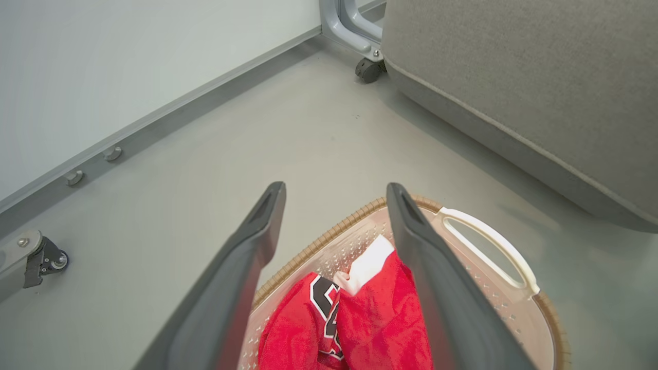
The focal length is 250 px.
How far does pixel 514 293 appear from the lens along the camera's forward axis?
9.44 inches

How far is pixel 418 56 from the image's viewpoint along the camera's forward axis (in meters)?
0.416

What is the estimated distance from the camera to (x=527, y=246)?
1.247 ft

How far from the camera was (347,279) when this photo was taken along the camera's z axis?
29.0 centimetres

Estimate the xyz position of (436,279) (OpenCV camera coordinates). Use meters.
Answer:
(0.028, 0.026, 0.065)

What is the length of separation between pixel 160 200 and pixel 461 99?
552 millimetres

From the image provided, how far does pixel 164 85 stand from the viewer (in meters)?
0.465

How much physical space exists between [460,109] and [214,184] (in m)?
0.454

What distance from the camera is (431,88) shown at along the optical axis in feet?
1.414

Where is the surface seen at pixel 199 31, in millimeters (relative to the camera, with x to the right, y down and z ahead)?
(-236, -268, 449)

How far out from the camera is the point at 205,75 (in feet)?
1.663

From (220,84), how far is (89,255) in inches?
15.66

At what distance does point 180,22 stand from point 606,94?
60.6 centimetres

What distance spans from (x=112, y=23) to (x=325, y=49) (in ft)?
1.555

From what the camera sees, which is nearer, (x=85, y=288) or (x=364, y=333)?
(x=364, y=333)

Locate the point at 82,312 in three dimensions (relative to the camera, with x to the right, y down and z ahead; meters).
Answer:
(-0.377, 0.206, 0.362)

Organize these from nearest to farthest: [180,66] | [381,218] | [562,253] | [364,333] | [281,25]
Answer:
[364,333], [381,218], [562,253], [180,66], [281,25]

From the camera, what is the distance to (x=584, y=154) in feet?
1.004

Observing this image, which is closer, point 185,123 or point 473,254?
point 473,254

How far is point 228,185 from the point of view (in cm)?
47.0

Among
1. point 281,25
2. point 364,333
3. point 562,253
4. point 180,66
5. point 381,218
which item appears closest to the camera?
point 364,333

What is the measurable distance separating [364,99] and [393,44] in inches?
5.72

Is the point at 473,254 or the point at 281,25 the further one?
the point at 281,25
